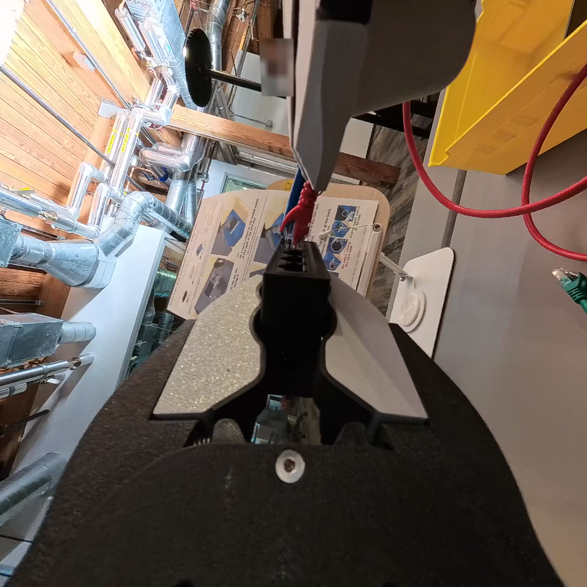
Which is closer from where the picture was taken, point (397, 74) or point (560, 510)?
point (397, 74)

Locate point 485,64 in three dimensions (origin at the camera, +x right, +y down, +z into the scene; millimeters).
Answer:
(271, -324, 349)

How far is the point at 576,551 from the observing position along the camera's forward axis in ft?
0.584

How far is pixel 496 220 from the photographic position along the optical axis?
334 millimetres

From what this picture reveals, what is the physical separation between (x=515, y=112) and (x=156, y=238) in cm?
300.9

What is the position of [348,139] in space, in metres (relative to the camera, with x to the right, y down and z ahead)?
(1.085, -3.044, 4.871)

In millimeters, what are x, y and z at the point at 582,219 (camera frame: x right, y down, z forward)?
(273, -69, 232)

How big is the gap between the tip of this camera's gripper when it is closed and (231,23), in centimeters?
601.3

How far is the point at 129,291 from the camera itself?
2638mm

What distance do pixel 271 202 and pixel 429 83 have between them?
39.0cm

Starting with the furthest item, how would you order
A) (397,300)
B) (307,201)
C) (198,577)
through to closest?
(397,300)
(307,201)
(198,577)

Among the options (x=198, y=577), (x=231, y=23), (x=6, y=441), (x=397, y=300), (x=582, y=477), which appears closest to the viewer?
(x=198, y=577)

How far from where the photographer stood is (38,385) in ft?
8.285

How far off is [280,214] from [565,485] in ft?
1.494

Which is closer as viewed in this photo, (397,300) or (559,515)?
(559,515)

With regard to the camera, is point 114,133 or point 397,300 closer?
point 397,300

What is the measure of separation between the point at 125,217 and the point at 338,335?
3028 millimetres

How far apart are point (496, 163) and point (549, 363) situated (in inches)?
9.84

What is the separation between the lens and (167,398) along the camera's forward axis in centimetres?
6.6

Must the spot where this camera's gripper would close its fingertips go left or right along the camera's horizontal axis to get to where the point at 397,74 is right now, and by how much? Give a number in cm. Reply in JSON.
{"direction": "right", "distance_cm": 3.7}

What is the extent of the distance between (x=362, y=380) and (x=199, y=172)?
4.537 meters

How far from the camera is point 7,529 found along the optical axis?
91.58 inches

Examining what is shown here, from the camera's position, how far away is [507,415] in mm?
252

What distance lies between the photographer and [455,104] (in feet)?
1.138

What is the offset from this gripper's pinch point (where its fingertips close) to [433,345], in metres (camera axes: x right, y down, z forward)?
(0.220, 0.090, 0.241)

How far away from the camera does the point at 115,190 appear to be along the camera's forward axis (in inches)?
95.89

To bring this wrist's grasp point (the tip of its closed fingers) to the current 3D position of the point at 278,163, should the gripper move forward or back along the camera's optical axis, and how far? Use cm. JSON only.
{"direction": "forward", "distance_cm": 440.7}
